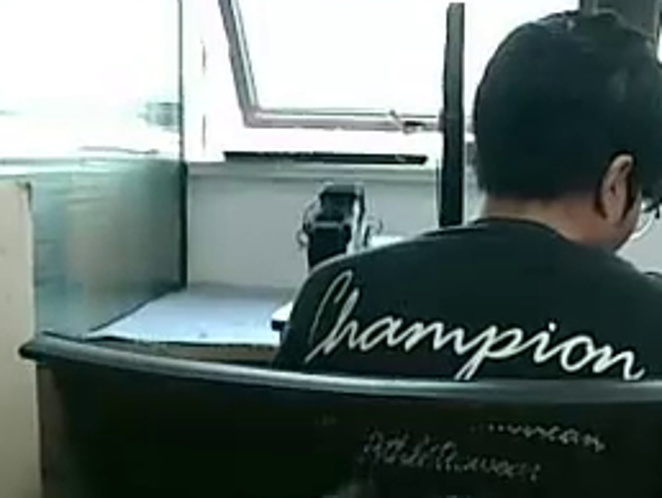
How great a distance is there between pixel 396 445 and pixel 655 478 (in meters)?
0.176

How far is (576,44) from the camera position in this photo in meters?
1.044

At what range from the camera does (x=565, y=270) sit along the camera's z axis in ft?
3.126

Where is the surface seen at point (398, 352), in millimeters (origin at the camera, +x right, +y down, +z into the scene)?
(55, 84, 933)

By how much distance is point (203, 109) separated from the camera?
2.375 meters

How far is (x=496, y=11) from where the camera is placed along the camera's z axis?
2270 millimetres

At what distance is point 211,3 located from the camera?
7.736 ft

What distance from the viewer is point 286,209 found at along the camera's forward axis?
2.352 m

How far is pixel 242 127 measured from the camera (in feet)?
7.843

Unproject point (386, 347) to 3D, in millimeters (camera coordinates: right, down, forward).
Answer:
(44, 80, 939)

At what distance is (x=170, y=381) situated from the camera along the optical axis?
77.6 centimetres

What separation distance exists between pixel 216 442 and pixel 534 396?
224mm

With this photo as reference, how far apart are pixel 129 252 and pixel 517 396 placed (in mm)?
1387

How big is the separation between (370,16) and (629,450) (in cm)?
169.3

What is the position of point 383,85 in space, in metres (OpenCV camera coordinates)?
(0.106, -0.324, 2.339)

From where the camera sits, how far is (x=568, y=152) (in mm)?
1028
